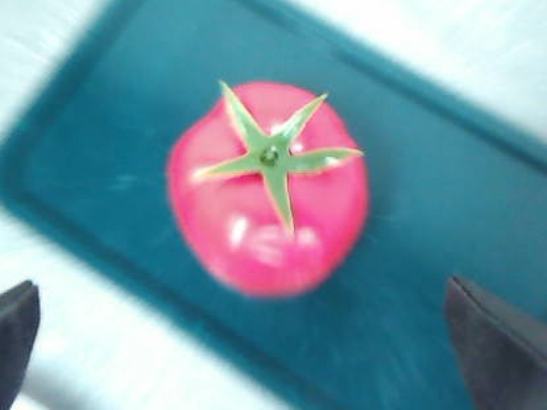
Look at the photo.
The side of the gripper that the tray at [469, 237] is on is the right.
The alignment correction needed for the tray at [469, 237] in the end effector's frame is 10.3 centimetres to the right and 6.1 centimetres down.
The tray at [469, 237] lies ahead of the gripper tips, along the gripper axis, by 13.5 centimetres.
